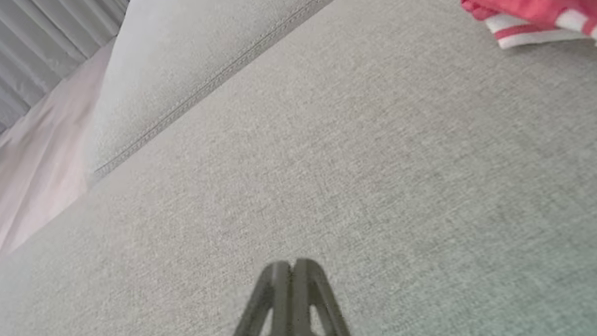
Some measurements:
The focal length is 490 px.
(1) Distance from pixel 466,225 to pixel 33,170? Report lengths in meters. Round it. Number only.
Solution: 2.45
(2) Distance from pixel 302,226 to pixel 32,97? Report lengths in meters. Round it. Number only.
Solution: 3.87
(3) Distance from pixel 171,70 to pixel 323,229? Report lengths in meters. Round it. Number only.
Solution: 0.46
